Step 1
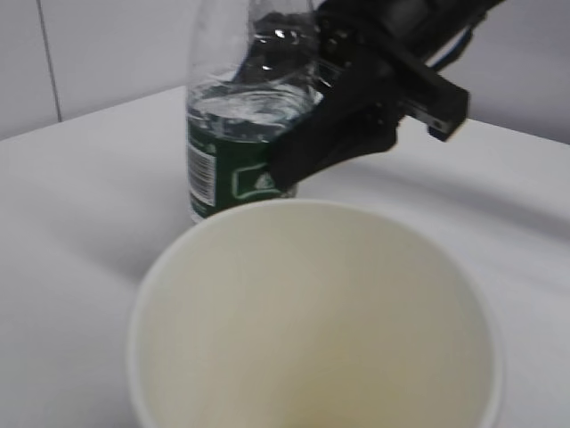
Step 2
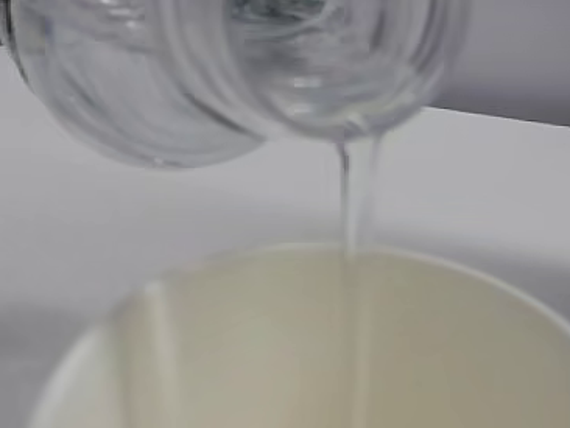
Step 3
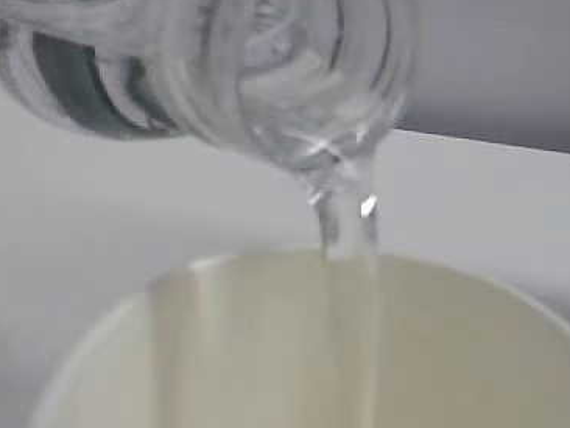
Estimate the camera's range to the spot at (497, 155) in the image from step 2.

0.507 m

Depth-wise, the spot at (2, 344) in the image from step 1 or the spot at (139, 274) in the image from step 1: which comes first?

the spot at (2, 344) in the image from step 1

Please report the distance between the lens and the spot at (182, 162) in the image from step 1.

0.320 m

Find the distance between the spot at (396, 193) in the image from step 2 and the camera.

0.447 m

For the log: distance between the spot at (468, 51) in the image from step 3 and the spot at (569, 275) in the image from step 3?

0.252 m

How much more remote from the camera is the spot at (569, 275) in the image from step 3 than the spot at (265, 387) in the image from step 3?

0.226 m

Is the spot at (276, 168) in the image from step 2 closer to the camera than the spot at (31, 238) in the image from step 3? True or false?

false

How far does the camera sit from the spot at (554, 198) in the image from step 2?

0.455 m

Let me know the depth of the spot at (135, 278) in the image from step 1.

0.231 m

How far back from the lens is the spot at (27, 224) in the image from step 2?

0.389 m

